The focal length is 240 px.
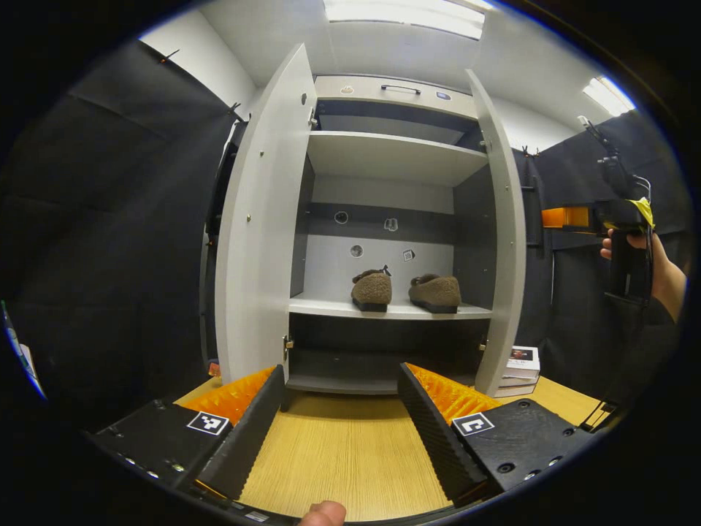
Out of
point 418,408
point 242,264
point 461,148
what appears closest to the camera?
point 418,408

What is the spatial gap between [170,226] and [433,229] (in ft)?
3.19

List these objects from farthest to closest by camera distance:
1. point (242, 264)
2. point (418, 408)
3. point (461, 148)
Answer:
point (461, 148) → point (242, 264) → point (418, 408)

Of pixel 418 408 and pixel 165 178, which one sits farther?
pixel 165 178

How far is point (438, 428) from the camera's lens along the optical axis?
7.1cm

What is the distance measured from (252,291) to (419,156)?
1.745 feet

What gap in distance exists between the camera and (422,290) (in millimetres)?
524

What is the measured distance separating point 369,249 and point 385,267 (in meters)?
0.08

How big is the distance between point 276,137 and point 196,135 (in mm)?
828

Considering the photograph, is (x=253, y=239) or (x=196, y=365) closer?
(x=253, y=239)

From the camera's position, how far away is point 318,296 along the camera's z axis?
658 millimetres

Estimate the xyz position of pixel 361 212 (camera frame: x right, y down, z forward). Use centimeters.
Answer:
(3.7, -18.7, 74.0)

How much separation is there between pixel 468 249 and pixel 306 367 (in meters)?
0.59

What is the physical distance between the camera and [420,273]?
2.482ft

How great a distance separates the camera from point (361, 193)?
0.74 m

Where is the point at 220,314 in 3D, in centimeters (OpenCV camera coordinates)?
(-12.9, 5.7, 20.0)

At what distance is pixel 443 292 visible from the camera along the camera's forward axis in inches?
18.04

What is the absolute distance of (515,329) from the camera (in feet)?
1.23

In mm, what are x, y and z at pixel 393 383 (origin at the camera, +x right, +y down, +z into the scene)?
(103, 321, 477)

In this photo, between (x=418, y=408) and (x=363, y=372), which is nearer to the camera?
(x=418, y=408)

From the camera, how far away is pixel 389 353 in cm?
67.9

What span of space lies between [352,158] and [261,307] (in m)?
0.51

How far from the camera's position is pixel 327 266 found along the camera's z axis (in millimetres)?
747
